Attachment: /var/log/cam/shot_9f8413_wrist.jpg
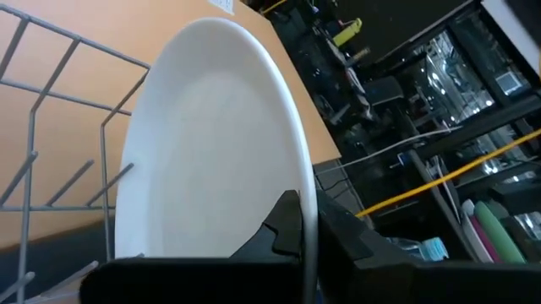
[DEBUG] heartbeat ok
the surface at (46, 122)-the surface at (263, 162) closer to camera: The surface at (263, 162)
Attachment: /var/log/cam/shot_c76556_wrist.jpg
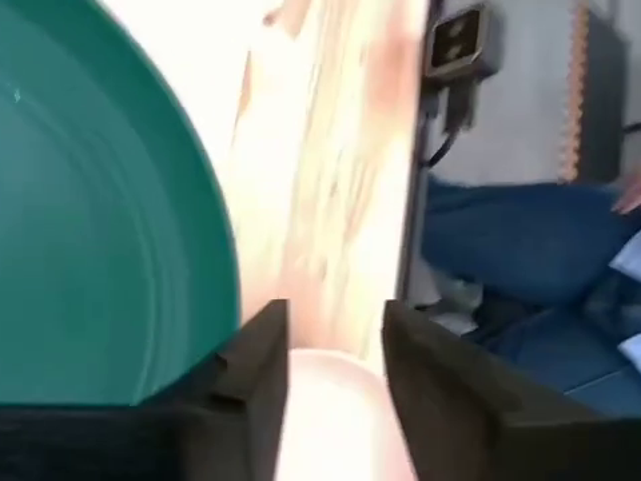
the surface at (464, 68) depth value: 32 cm
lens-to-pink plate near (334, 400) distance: 27 cm
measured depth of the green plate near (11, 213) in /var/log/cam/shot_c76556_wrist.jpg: 16 cm
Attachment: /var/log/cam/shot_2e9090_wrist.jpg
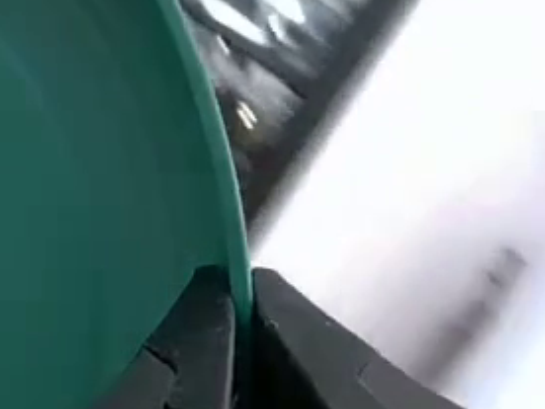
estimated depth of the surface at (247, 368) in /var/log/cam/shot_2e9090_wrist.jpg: 9 cm
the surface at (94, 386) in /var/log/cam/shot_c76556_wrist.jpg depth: 18 cm
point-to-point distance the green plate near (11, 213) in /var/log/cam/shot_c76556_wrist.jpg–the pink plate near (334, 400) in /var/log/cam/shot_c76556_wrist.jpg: 20 cm
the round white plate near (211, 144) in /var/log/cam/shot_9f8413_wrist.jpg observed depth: 16 cm
